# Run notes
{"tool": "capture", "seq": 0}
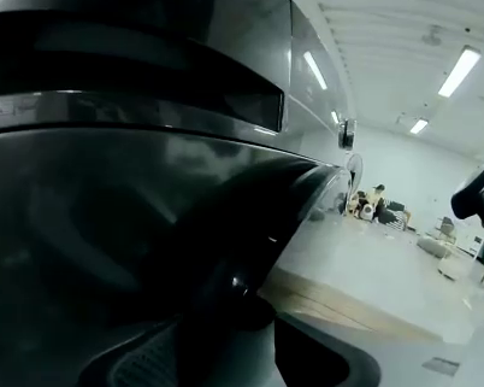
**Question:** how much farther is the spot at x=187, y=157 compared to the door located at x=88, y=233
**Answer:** 1.1 inches

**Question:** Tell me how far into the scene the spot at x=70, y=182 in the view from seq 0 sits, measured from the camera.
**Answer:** 1.8 inches

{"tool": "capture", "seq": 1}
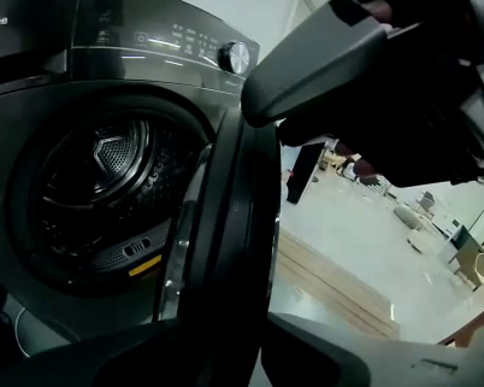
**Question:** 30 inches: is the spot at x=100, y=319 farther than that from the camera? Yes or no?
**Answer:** no

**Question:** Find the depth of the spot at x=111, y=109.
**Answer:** 8.3 inches

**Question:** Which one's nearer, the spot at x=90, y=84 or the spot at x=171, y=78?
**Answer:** the spot at x=90, y=84

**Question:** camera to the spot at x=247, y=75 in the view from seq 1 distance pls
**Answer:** 15.3 inches

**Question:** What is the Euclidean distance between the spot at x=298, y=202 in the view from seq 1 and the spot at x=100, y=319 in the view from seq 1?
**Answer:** 83.4 inches

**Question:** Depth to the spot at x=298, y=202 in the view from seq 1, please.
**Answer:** 84.6 inches

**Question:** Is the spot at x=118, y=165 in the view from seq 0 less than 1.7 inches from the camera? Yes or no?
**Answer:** no

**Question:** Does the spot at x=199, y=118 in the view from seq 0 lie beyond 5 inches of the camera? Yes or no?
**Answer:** no

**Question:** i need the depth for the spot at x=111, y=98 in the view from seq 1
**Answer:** 7.9 inches

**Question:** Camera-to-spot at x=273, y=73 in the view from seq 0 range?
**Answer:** 4.7 inches

